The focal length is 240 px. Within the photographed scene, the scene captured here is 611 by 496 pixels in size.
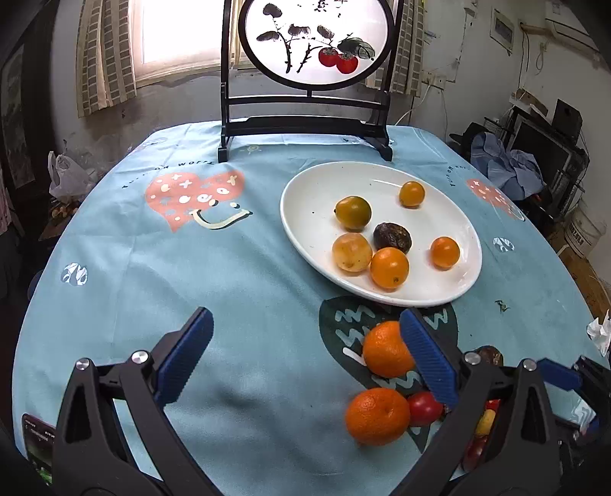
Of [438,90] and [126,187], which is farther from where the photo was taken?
[438,90]

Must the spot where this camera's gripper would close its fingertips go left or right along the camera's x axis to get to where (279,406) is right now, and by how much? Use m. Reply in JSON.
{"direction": "left", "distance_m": 0.019}

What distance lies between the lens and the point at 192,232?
0.251m

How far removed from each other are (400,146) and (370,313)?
473mm

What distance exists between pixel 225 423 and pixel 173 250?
0.600 ft

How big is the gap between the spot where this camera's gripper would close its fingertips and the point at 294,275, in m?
0.092

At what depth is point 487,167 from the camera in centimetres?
83.9

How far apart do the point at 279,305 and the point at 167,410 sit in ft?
0.445

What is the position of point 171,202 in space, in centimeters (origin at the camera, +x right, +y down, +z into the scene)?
(-18.5, -5.4, 28.2)

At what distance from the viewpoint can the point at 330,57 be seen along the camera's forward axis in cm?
35.4

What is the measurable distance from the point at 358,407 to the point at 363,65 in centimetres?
52.2

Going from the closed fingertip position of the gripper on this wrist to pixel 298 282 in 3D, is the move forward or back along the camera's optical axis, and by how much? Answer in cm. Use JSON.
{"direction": "forward", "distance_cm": 8.6}

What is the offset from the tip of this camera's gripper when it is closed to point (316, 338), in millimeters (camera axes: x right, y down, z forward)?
(9, 45, 52)

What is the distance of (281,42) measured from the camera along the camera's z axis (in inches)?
13.05

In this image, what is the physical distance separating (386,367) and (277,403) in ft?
0.272

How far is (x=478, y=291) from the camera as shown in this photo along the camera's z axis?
22.3 cm

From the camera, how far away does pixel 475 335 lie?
0.602 feet

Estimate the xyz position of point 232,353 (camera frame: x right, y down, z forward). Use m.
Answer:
(-0.058, 0.089, 0.164)

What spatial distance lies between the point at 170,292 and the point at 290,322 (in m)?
0.117

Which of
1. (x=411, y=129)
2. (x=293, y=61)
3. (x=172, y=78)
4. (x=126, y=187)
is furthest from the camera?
(x=172, y=78)

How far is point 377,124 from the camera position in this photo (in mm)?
477

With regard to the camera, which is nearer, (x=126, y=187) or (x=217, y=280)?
(x=217, y=280)

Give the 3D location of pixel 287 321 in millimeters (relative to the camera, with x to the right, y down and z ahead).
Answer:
(-15, 68, 191)

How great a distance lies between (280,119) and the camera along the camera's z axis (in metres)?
0.441

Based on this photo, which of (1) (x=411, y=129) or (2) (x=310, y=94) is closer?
(2) (x=310, y=94)

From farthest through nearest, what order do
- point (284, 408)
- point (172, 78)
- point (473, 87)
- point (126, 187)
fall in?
1. point (473, 87)
2. point (172, 78)
3. point (126, 187)
4. point (284, 408)

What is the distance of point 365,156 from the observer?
1.514 ft
